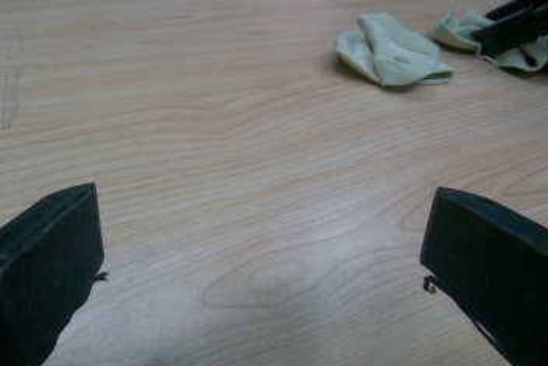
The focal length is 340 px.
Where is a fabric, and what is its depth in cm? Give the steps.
Pixel: (385, 50)
Edges: (356, 31), (435, 83)
Size in pixels = √((435 - 356)² + (83 - 31)²) = 95 px
Physical size ≈ 7.3 cm
Depth = focal length · physical size / size in pixels = 340 · 7.3 / 95 = 26.1 cm
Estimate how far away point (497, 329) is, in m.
0.070
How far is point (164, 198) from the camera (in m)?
0.163
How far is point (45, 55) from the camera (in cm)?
26.0
